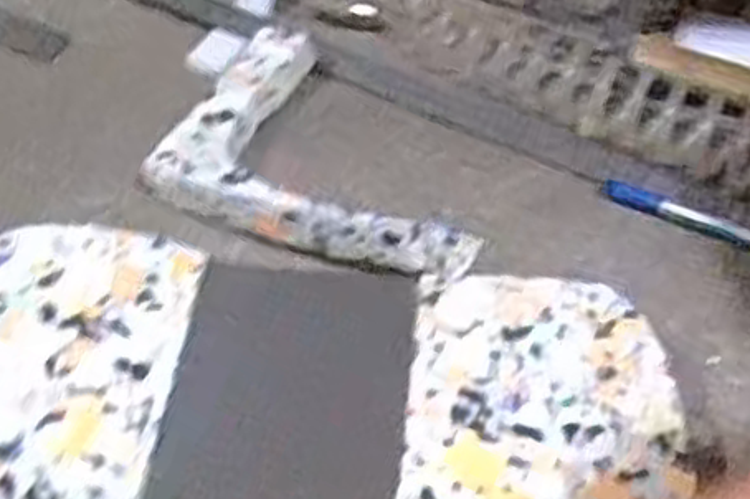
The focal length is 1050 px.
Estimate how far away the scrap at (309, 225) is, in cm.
71.4
